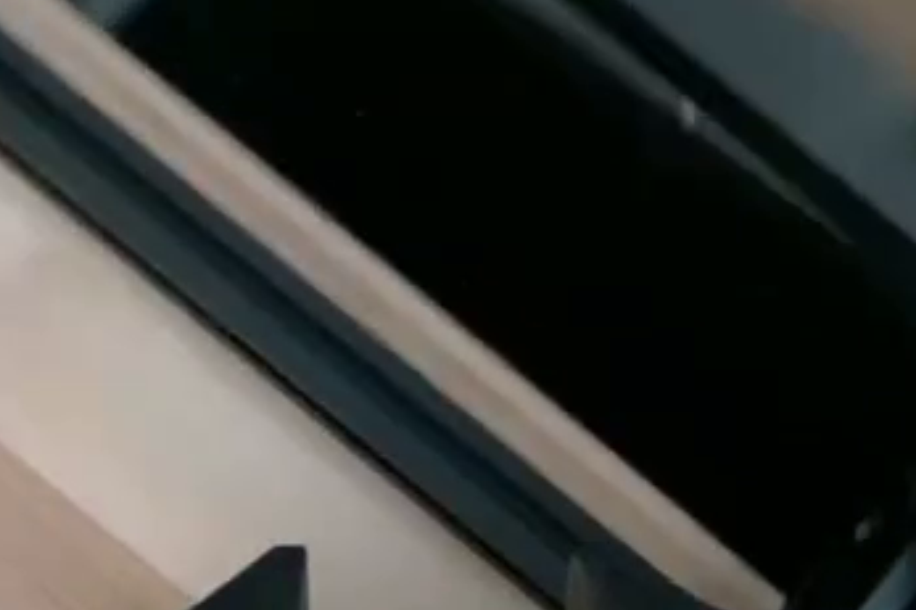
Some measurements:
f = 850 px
please estimate depth for the black frame rail at pixel <302, 291>
I need it in centimeters. Round it. Leave out the unit.
Answer:
18
Before grasping the black frame rail at pixel <302, 291>, should you move the gripper right?
Answer:
Nope.
